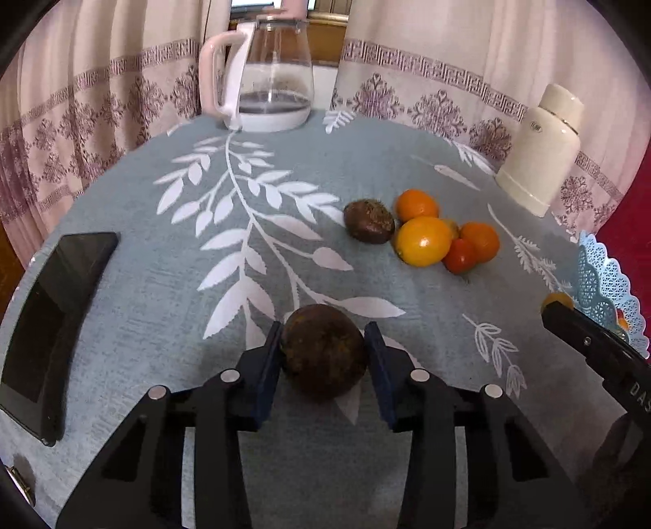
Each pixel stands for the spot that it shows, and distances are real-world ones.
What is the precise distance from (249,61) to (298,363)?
0.38 m

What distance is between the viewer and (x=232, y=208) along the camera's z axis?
0.19 meters

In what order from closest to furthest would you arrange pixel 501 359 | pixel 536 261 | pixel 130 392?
pixel 130 392
pixel 501 359
pixel 536 261

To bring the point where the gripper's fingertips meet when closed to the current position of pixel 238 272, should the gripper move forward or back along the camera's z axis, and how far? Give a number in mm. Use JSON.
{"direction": "forward", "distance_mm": 22}

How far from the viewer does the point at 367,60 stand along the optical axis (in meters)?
0.37

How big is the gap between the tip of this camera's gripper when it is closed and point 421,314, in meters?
0.07

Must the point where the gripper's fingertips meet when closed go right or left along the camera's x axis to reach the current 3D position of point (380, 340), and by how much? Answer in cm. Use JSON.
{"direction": "right", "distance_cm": 2.5}

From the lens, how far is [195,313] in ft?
0.42

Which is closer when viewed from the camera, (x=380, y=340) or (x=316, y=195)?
(x=380, y=340)

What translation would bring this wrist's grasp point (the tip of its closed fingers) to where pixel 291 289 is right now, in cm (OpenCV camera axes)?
(-1.9, -2.1, 2.0)

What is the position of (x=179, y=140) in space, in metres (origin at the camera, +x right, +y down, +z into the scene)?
(-0.197, -0.174, 0.271)

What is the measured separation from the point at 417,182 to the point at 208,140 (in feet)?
0.90

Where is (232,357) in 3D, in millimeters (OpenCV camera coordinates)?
(-46, 46, 117)

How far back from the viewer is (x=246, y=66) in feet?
0.84

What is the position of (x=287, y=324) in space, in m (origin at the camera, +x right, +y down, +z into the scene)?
(-0.016, 0.025, 0.107)

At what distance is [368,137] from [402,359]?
0.36m

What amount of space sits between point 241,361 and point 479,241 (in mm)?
195

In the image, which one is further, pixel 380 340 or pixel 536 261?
pixel 536 261

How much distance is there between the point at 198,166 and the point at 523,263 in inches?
14.50

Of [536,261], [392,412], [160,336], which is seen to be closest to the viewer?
[392,412]

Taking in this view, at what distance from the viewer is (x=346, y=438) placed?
98 mm

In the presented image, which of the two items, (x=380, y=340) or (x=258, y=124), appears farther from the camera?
(x=258, y=124)

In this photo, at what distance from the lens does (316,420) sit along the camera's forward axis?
0.10 meters

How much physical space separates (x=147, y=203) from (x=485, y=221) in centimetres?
35.6

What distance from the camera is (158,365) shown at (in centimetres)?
10.2

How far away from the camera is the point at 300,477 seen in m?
0.08

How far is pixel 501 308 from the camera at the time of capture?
0.17 metres
